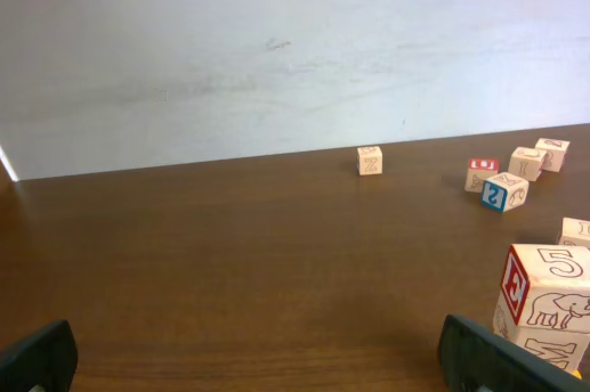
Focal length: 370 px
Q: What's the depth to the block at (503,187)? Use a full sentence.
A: The estimated depth of the block at (503,187) from the camera is 39.0 cm.
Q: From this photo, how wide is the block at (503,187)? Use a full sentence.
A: To fit around the block at (503,187), the fingers should spread 4.3 cm.
